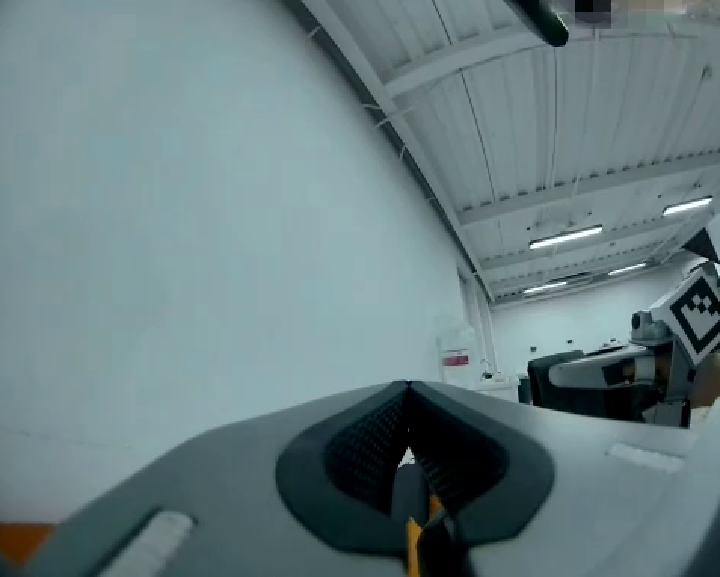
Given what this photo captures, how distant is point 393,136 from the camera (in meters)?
1.552

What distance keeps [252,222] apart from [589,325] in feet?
20.419

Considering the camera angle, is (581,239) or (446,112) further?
(581,239)

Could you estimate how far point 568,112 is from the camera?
3.492 feet

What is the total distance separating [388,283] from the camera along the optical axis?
1.109 m

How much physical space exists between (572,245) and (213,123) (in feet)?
15.204

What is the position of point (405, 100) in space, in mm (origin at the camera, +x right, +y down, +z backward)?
(269, -1333, -1305)

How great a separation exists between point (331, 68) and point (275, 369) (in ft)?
5.060

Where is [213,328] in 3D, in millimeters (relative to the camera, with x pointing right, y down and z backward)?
(-307, 84, -451)

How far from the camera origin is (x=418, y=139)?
1.615m

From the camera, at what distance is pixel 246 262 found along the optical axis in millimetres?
546

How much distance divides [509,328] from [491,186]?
12.911ft

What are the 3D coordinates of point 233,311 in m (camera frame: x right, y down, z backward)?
(-0.284, 0.053, -0.495)

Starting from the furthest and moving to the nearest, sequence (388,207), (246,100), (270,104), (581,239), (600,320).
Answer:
(600,320) > (581,239) > (388,207) > (270,104) > (246,100)

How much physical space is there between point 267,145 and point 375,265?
0.635 metres

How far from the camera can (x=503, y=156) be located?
1.641m

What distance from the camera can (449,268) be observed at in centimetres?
225.4

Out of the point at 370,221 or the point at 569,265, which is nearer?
the point at 370,221

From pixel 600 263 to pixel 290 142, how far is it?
5.859 m

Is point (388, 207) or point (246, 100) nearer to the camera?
point (246, 100)

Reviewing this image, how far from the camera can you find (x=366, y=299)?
3.026ft

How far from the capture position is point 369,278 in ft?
3.188

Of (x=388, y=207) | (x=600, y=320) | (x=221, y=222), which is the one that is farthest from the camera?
(x=600, y=320)
